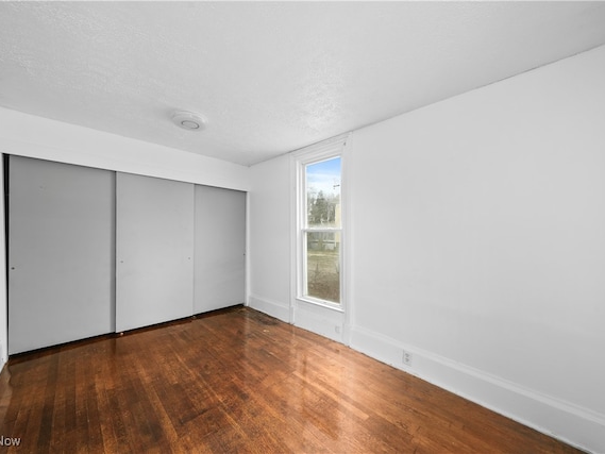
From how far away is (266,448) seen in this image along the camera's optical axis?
4.94ft

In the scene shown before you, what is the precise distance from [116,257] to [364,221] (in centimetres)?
302

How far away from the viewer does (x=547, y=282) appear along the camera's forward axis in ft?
5.52

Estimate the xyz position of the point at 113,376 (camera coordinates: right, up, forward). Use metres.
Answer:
(-1.69, -1.34, 2.21)

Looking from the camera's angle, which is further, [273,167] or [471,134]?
[273,167]

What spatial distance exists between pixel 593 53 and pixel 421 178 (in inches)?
47.5

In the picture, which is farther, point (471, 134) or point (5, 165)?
point (5, 165)

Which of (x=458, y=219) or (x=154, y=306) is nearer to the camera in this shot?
(x=458, y=219)

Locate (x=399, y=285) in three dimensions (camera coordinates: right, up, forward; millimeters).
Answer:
(945, -573, 2434)

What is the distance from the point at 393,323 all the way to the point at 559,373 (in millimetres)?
1141

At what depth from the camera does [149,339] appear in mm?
2967

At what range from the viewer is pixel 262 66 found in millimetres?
1746

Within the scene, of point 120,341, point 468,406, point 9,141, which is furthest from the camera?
point 120,341

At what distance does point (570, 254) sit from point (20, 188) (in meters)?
4.70

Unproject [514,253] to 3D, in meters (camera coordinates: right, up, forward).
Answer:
(1.53, -0.19, 1.81)

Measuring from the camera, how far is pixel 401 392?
2.03 metres

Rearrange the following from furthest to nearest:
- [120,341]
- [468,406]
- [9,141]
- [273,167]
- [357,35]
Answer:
[273,167] → [120,341] → [9,141] → [468,406] → [357,35]

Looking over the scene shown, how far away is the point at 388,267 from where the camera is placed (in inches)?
99.0

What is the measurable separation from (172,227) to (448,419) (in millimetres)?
3617

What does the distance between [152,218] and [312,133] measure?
7.82 ft

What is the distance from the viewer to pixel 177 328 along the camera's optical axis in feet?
10.9

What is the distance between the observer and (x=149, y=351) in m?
2.68

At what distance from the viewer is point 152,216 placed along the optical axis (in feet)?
11.0
